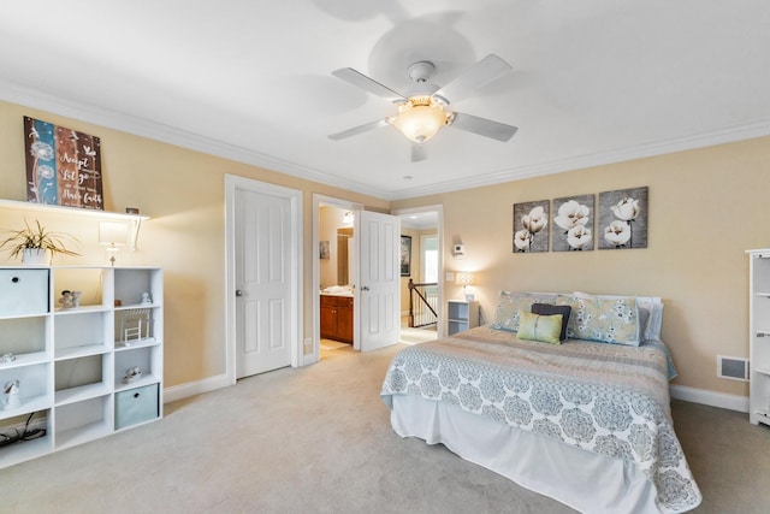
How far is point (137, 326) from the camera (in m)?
2.883
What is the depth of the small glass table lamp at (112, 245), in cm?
265.8
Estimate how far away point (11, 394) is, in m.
2.229
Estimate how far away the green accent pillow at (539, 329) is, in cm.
297.7
